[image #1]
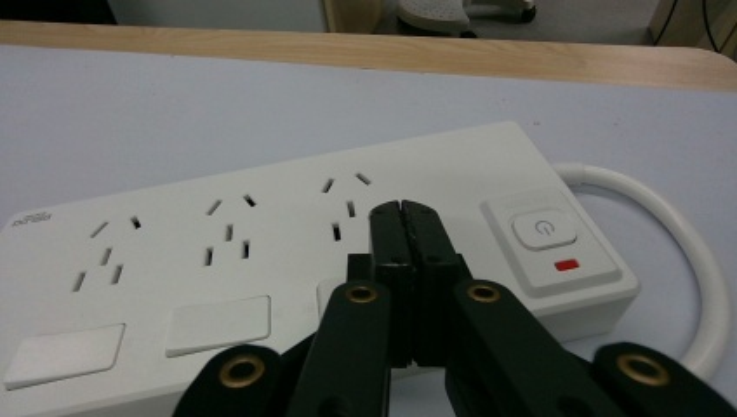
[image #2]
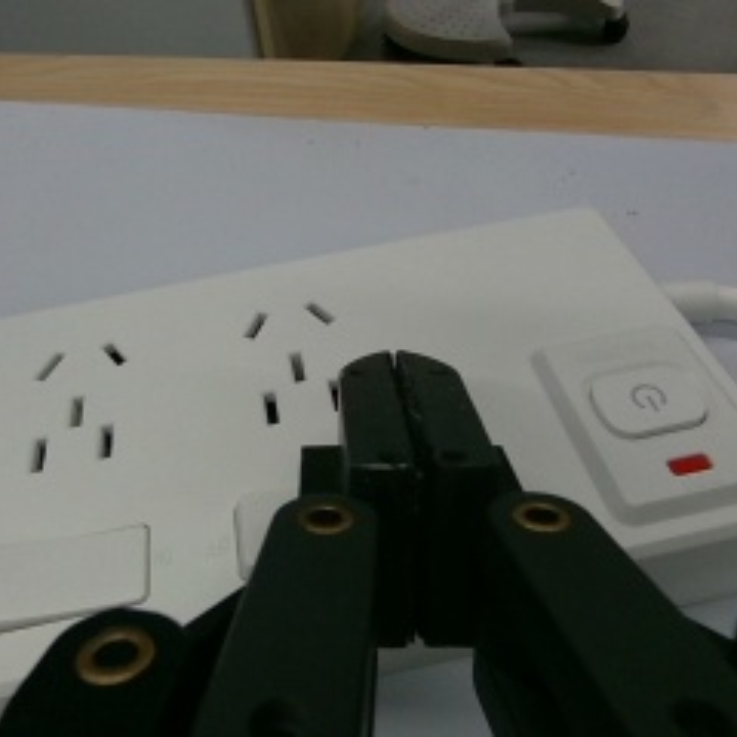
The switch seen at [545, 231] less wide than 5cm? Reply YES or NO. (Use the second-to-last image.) YES
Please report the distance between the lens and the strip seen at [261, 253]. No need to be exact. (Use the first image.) 13cm
